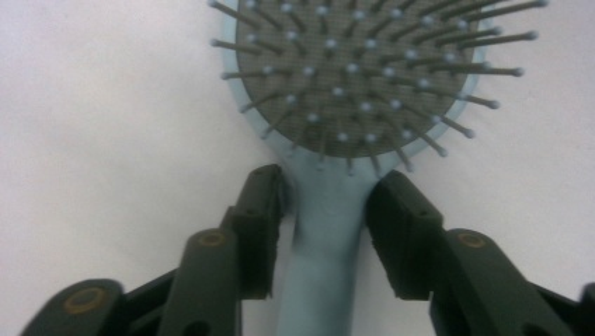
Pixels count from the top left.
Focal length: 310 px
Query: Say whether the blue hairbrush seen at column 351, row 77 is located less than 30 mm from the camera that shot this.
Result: no
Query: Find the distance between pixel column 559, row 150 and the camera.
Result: 110 mm
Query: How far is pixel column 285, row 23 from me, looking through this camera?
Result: 79 mm
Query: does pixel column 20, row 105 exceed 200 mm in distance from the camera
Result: no
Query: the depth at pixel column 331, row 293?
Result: 91 mm
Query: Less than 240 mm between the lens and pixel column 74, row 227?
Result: yes
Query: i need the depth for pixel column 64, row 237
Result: 119 mm
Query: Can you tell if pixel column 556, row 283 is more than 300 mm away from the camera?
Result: no
